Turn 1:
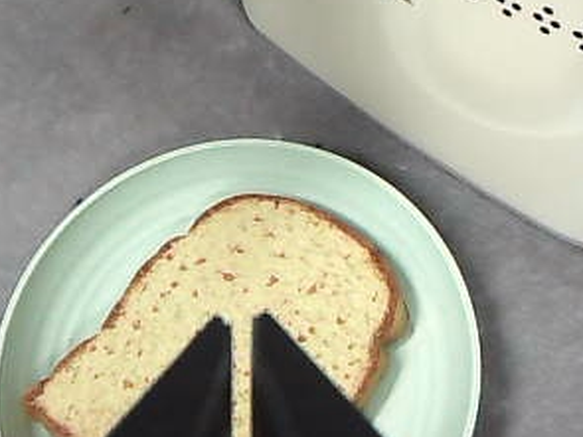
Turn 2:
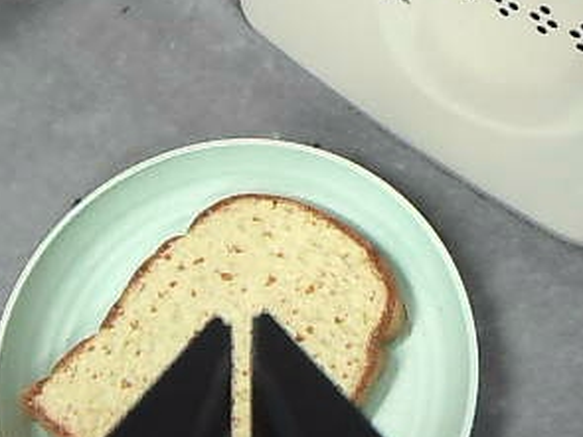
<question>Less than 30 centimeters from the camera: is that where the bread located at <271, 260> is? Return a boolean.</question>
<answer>false</answer>
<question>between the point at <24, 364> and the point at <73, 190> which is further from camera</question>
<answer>the point at <73, 190></answer>
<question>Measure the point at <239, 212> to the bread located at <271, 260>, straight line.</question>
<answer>2.9 centimeters</answer>
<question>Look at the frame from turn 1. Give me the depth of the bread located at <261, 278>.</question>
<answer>38.9 centimeters</answer>
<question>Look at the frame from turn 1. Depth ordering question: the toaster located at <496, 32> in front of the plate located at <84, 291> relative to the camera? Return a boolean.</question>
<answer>true</answer>
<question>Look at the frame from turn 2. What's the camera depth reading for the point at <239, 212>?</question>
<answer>40.6 centimeters</answer>
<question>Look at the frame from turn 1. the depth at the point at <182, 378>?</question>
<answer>10.2 centimeters</answer>
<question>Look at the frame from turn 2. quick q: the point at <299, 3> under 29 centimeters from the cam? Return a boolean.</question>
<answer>false</answer>
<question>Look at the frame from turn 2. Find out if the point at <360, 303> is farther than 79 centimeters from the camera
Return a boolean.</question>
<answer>false</answer>
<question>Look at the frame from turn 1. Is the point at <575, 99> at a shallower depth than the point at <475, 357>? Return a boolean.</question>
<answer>true</answer>
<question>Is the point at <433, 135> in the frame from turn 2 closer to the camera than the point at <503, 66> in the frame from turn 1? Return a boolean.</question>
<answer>false</answer>
